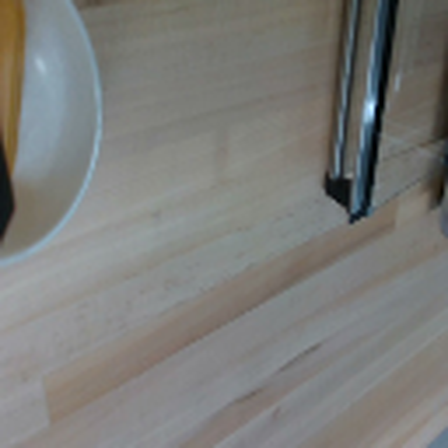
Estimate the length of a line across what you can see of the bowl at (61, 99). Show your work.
Real size: about 5.1 cm
Edges: (23, 131), (100, 139)
Size in the image = sqrt((100 - 23)^2 + (139 - 131)^2) = 77 px
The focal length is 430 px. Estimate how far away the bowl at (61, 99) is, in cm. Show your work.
Depth = focal length * real size / size in the image = 430 * 5.1 / 77 = 28.5 cm
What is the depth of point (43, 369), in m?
0.327
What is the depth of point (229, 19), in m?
0.324
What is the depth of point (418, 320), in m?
0.608
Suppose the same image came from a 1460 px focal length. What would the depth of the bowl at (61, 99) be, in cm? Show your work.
Depth = focal length * real size / size in the image = 1460 * 5.1 / 77 = 96.7 cm
